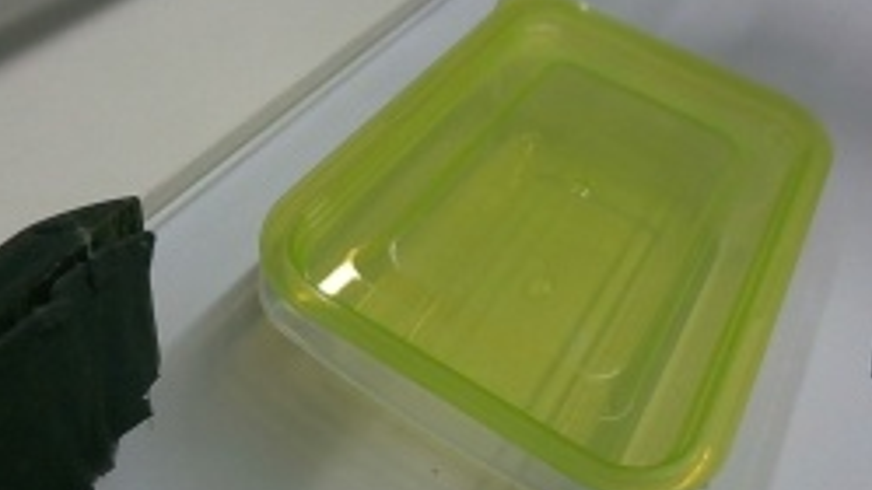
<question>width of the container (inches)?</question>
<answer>4.7 inches</answer>
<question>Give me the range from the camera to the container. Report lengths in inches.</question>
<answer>Its depth is about 9.6 inches.</answer>
